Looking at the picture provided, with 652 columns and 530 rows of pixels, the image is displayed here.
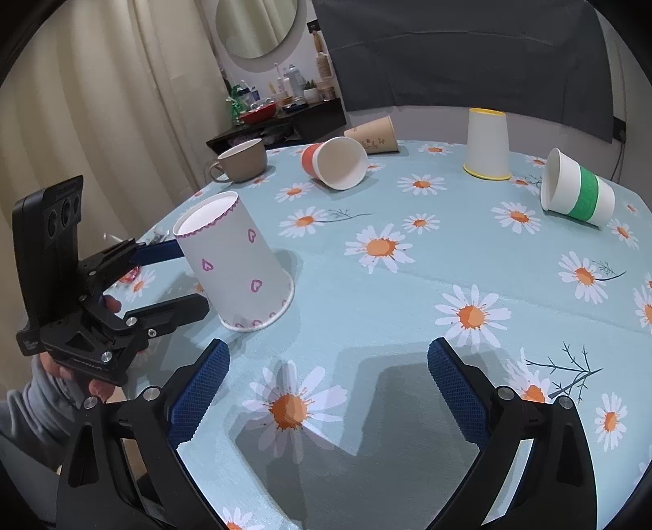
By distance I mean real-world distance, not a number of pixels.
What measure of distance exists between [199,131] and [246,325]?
4.252 feet

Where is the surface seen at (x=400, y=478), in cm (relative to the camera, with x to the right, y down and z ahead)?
(3.8, 10.5, 9.1)

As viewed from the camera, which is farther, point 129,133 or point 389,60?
point 129,133

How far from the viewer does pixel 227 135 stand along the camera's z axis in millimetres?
1022

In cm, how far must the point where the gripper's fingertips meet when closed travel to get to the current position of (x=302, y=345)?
4.6

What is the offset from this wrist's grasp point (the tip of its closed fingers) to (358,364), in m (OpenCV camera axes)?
(0.020, 0.021, 0.019)

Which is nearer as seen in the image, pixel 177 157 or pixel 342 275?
pixel 342 275

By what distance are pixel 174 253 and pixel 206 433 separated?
162 mm

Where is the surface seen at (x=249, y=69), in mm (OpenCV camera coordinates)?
(-408, -1090, 976)

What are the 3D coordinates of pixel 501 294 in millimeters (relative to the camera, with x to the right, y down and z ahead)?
(130, 17, 152)

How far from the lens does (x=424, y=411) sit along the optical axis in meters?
0.115

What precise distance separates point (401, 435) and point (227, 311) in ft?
0.478

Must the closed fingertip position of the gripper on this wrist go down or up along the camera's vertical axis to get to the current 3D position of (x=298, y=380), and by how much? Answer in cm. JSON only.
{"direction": "down", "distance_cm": 3.3}

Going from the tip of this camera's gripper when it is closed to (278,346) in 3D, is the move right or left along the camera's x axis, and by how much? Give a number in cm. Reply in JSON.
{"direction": "left", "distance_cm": 3.4}

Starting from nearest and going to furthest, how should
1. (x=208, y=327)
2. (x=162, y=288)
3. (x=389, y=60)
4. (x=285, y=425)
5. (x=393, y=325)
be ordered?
(x=285, y=425), (x=393, y=325), (x=208, y=327), (x=162, y=288), (x=389, y=60)

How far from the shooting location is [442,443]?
0.098 metres

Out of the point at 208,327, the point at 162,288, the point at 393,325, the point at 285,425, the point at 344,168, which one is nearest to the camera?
the point at 285,425

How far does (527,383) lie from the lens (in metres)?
0.102

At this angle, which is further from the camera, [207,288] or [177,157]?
[177,157]

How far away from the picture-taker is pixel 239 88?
1042mm

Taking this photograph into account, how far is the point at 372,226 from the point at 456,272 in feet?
0.332

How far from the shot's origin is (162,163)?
95.1 cm

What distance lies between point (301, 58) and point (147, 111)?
0.768 meters

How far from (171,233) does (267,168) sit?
243mm

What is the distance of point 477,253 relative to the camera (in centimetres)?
18.7

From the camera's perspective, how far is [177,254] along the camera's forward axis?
21.2 centimetres

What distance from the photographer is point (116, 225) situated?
85.9 cm
